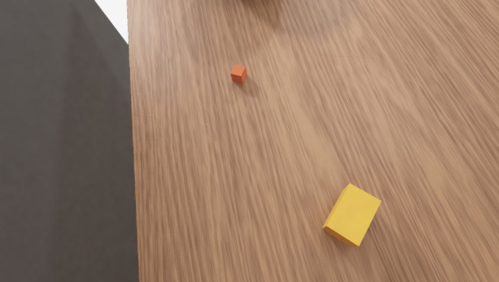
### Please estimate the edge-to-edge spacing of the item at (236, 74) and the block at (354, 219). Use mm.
200

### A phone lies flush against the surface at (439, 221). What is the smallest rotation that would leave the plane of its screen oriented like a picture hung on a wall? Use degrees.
90

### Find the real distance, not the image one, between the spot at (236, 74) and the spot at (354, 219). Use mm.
237

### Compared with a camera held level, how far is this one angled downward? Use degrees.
66

